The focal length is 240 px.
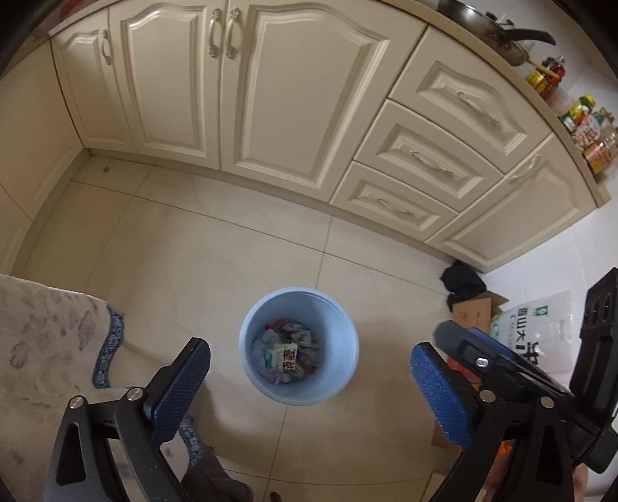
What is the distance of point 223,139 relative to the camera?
66.1cm

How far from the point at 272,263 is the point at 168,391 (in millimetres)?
708

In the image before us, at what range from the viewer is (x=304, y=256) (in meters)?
0.809

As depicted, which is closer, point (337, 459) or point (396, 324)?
point (337, 459)

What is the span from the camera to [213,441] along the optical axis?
0.523 meters

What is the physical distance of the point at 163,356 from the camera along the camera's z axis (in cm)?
57.8

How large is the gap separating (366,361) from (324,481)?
16.69 inches

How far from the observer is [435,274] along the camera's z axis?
3.104 ft

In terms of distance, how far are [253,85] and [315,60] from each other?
160 mm

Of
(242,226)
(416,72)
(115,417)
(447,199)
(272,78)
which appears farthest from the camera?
(242,226)

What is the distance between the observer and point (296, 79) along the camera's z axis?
1.527 ft

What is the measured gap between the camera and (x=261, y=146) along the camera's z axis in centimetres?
66.5

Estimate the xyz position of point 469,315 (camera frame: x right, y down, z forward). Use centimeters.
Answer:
(61.4, 23.2, 80.6)

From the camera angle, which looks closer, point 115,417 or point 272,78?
point 115,417

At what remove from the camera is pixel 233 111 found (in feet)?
1.865

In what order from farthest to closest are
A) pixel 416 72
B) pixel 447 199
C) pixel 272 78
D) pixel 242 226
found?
pixel 242 226, pixel 447 199, pixel 272 78, pixel 416 72

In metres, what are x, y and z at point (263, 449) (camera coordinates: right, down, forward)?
(-0.130, 0.553, 0.545)

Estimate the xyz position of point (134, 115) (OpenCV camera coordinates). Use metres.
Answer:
(-0.553, -0.451, 0.586)

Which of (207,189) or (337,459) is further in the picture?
(207,189)

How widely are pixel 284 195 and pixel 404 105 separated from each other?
513 millimetres

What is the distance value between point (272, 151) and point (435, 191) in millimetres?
468

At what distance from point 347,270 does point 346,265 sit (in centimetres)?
2.1

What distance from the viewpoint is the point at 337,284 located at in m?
0.830
